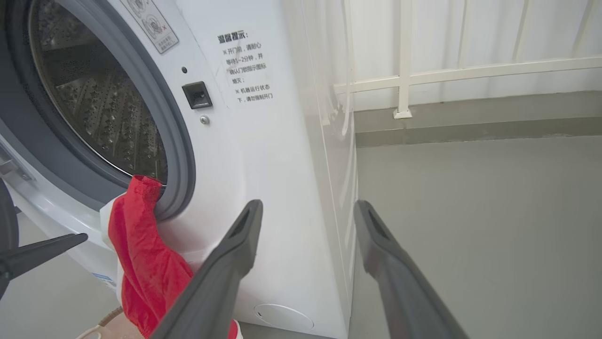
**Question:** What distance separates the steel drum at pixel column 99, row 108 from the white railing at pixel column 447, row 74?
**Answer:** Approx. 1000 mm

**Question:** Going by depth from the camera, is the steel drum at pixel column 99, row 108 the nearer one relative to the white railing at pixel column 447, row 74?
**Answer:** Yes

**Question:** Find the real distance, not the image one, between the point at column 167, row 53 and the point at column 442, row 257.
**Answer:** Approx. 591 mm

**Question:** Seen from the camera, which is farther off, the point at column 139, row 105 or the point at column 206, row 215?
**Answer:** The point at column 139, row 105

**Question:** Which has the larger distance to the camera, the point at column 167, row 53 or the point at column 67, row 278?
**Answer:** The point at column 67, row 278

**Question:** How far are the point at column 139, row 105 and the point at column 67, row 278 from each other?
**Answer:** Approx. 594 mm

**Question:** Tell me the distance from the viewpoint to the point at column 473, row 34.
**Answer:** Approx. 713 mm

